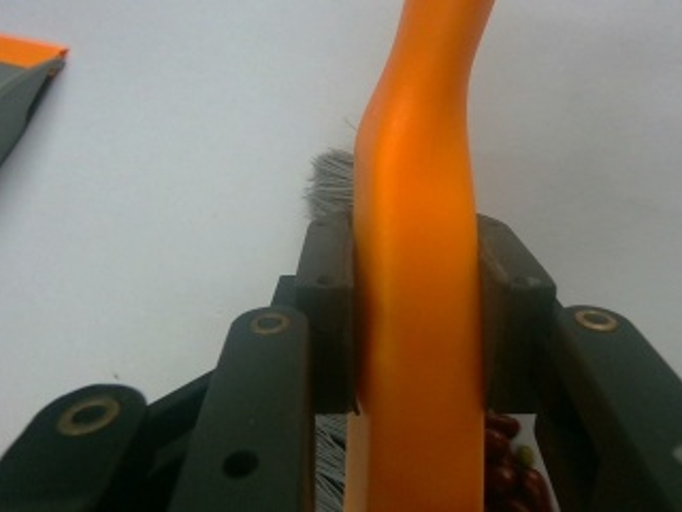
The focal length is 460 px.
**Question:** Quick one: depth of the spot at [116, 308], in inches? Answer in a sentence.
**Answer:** The camera sees the spot at [116, 308] at a depth of 6.9 in.

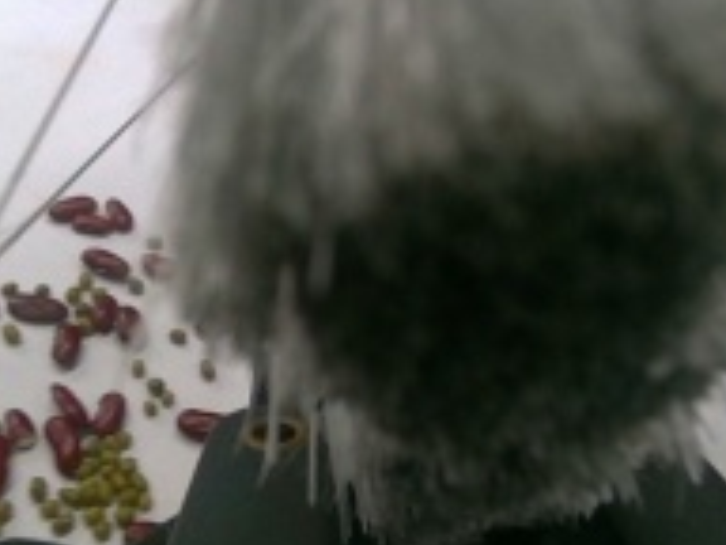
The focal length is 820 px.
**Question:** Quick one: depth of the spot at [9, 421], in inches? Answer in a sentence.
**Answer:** The camera sees the spot at [9, 421] at a depth of 7.9 in.

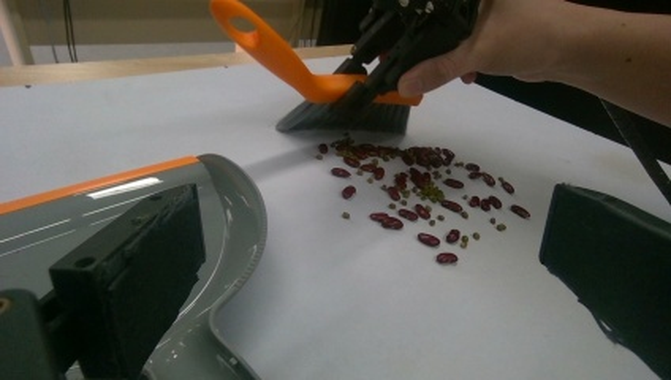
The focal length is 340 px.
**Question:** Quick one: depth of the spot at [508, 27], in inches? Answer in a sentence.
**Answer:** The camera sees the spot at [508, 27] at a depth of 9.5 in.

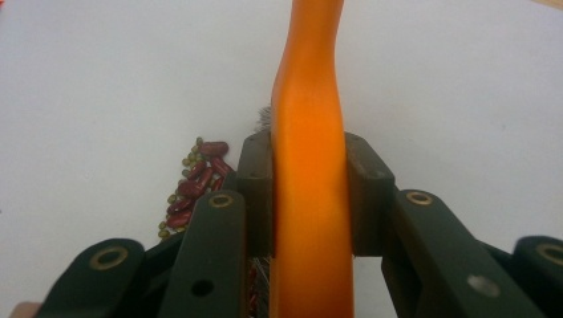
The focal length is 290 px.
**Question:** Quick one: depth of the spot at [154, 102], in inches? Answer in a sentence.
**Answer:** The camera sees the spot at [154, 102] at a depth of 7.1 in.

